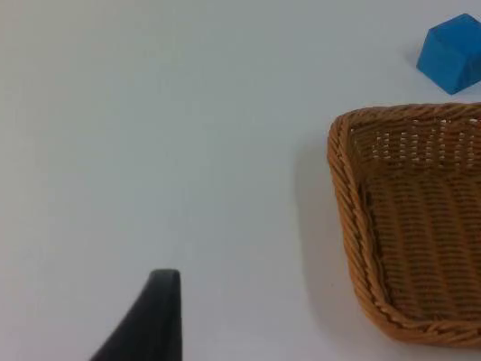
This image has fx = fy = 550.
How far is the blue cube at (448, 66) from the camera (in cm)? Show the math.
Real size ≈ 7.0 cm
Endpoints: (448, 20), (448, 93)
Size in the image = 93 − 20 = 73 px
Depth = focal length × real size / size in the image = 550 × 7.0 / 73 = 52.7 cm
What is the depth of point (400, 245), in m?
0.427
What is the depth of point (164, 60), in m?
0.597
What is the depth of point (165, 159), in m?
0.507
